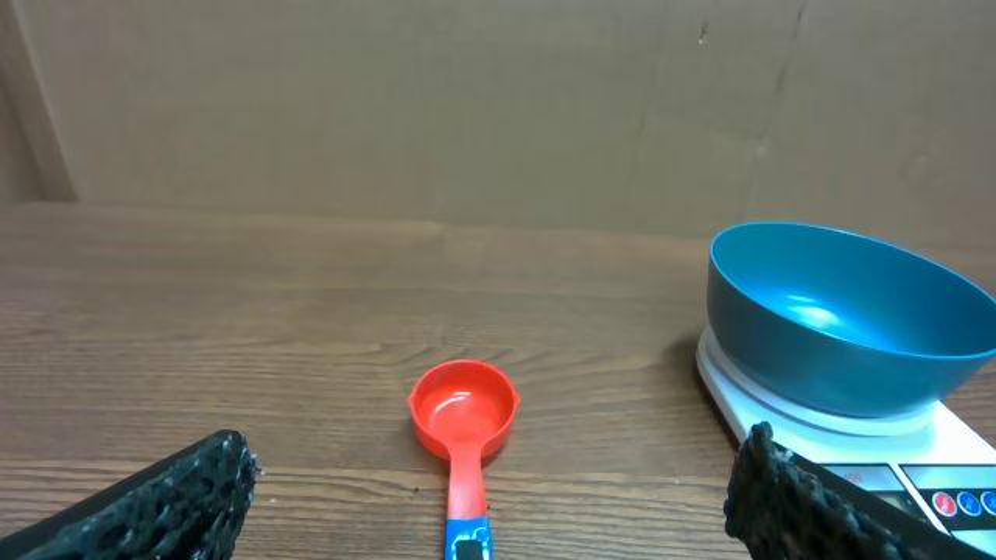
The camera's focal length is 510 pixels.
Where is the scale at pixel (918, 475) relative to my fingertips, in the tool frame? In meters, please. right by 0.242, down by 0.156, forward by 0.140
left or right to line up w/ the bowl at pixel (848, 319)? right
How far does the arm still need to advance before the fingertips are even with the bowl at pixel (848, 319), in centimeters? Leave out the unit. 26.2
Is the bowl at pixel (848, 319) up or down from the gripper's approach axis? down
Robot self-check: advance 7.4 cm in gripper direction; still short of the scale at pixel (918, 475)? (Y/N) Y.
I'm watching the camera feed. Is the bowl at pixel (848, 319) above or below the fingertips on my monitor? Above.
